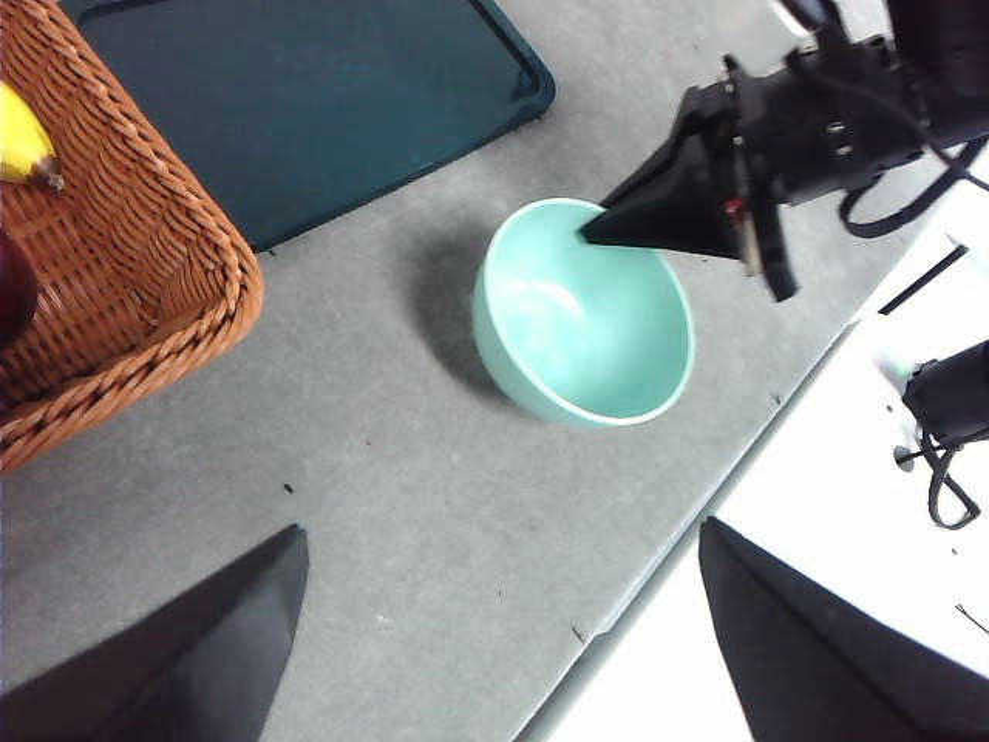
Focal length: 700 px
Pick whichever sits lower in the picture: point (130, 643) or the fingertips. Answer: point (130, 643)
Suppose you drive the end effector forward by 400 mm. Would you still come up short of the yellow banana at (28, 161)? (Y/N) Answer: N
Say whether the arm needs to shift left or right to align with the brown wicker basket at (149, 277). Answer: left
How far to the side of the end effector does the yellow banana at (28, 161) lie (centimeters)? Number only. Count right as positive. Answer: -19.3
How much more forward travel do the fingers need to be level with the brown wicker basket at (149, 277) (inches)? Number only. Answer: 7.8
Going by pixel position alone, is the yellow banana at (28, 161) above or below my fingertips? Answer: above
